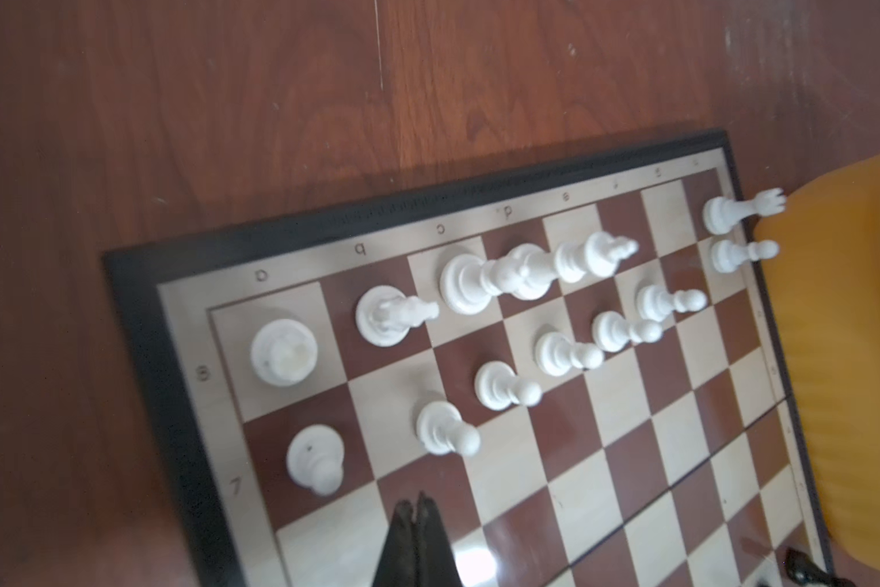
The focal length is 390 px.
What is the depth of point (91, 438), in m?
0.107
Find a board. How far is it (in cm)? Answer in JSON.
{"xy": [632, 502], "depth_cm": 17.0}
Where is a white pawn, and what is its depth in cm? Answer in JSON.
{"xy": [502, 391], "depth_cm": 13.5}
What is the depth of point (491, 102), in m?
0.172
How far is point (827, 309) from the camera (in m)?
0.201
